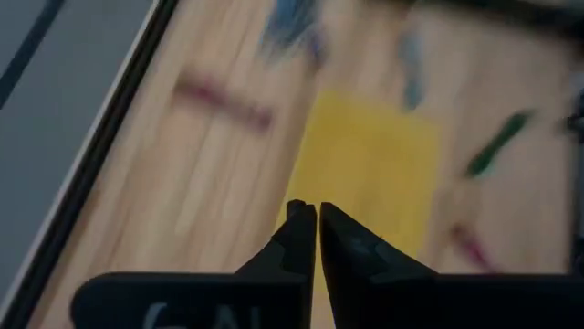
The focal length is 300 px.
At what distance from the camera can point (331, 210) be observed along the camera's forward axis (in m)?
0.095

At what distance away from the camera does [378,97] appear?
49.1 cm

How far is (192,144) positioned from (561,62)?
672 mm

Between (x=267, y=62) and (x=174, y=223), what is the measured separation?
293 mm

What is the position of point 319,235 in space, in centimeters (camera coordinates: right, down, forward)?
(0.9, 2.3, 9.9)

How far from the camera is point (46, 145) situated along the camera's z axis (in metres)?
1.238

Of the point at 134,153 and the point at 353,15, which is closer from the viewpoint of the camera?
the point at 134,153

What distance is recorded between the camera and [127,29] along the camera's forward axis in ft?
4.554

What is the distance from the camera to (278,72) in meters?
0.488

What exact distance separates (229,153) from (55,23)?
1.521m

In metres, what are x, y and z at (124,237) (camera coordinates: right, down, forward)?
(-0.238, 0.098, 0.411)

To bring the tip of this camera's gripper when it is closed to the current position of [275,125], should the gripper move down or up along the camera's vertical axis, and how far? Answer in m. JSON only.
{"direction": "up", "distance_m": 0.085}

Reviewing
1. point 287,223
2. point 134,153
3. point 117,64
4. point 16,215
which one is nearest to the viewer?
point 287,223

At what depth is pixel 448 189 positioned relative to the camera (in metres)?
0.463

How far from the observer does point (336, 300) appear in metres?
0.084

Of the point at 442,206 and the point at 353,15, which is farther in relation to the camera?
the point at 353,15

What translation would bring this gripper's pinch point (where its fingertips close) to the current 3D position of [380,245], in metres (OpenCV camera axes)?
(0.011, 0.000, -0.038)

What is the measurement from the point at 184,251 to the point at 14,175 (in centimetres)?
127.4

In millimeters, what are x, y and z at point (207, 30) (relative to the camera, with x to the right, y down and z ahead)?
(-146, -231, 496)

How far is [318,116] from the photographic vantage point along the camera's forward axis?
474 mm

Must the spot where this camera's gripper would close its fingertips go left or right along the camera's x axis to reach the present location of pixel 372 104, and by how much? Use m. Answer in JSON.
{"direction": "right", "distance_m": 0.120}

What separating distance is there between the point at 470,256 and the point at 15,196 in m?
1.577

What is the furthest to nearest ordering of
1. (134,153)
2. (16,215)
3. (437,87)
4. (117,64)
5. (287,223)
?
(117,64) > (16,215) > (437,87) > (134,153) > (287,223)

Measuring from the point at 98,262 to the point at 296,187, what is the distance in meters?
0.293

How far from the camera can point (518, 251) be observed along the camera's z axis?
44.9 cm

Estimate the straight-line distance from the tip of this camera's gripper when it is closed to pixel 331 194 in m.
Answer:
0.340

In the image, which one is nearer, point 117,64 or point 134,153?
point 134,153
